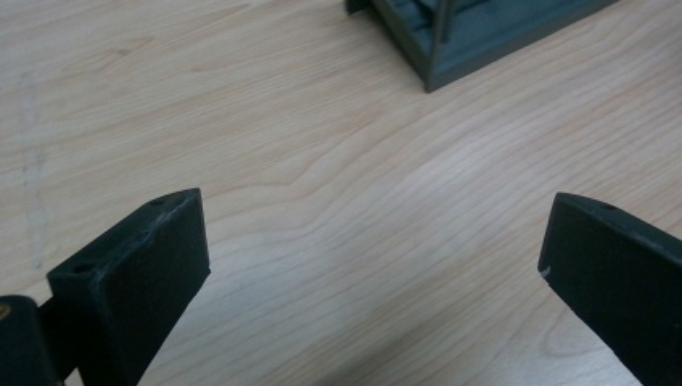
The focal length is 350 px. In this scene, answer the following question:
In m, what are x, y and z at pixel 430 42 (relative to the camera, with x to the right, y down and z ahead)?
(0.049, -0.082, 0.190)

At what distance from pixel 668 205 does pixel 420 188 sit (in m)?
0.111

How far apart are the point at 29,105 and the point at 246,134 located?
0.482 feet

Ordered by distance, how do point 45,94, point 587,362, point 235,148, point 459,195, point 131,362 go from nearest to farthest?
point 131,362 → point 587,362 → point 459,195 → point 235,148 → point 45,94

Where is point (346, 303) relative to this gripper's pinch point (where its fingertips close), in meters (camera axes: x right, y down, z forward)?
(-0.007, 0.038, 0.031)

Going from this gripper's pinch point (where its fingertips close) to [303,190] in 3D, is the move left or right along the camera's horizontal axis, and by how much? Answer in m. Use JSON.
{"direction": "left", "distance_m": 0.028}

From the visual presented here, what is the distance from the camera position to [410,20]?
19.6 cm

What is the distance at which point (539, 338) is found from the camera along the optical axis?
133 millimetres

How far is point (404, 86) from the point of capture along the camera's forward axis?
0.671 feet

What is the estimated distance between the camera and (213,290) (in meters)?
0.150

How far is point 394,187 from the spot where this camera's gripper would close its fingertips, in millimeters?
60

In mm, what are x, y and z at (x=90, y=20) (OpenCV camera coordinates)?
(-189, -131, 261)

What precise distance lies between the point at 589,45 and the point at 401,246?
18.0cm

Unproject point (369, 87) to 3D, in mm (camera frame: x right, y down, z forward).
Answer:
(16, -62, 206)

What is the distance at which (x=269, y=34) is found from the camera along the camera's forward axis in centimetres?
23.8

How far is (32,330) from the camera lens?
0.051m

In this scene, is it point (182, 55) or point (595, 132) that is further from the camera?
point (182, 55)

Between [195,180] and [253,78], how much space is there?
0.078 meters

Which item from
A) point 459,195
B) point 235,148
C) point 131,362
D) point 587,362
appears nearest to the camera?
point 131,362

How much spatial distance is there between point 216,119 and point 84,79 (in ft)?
0.343

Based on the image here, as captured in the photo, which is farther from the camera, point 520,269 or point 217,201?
point 217,201

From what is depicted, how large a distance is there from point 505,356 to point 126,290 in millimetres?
129

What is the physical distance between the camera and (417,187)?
16.9 centimetres

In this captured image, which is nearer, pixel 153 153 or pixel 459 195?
pixel 459 195

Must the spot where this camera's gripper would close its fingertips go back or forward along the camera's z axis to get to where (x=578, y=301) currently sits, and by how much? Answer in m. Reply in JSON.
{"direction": "back", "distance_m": 0.033}

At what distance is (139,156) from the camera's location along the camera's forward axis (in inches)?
7.51

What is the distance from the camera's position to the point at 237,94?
21.0 cm
